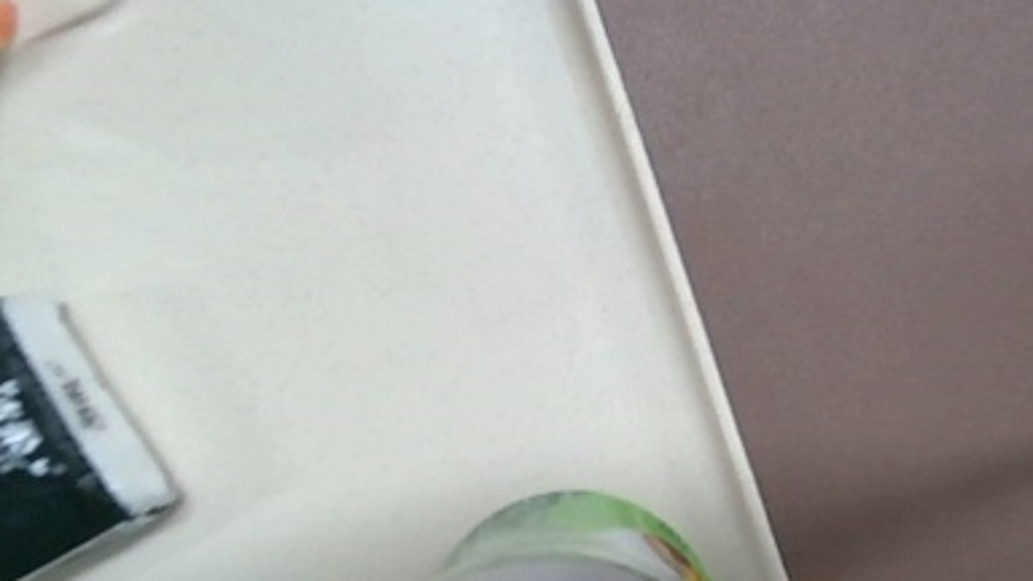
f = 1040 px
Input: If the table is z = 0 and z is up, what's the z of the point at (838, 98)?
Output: 0.0 centimetres
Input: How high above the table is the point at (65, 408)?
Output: 2.6 centimetres
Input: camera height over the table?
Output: 24.0 centimetres
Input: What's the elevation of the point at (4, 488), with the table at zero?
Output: 3.0 centimetres
